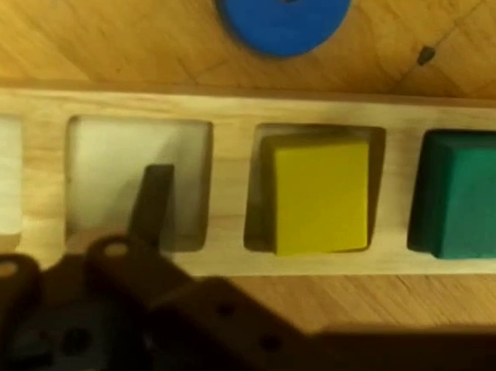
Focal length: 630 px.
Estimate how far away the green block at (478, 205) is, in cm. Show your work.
Physical span ≈ 3.7 cm
Edges: (472, 258), (488, 131)
Span in pixels = √((488 - 472)² + (258 - 131)²) = 128 px
Depth = focal length · physical span / span in pixels = 630 · 3.7 / 128 = 18.2 cm
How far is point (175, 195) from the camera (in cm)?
18.1
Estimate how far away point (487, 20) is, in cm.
19.1
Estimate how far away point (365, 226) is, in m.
0.173
